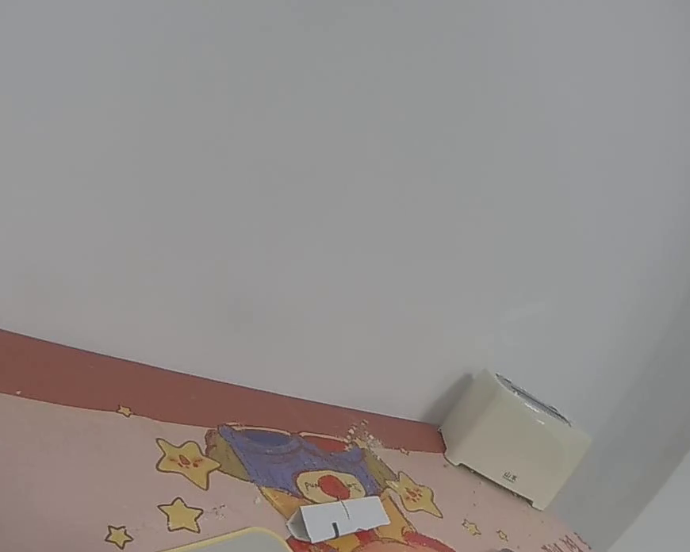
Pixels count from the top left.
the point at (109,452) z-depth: 298 mm
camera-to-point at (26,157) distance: 333 mm
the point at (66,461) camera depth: 261 mm
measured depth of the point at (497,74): 572 mm
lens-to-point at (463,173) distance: 600 mm
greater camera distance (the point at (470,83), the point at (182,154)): the point at (470,83)
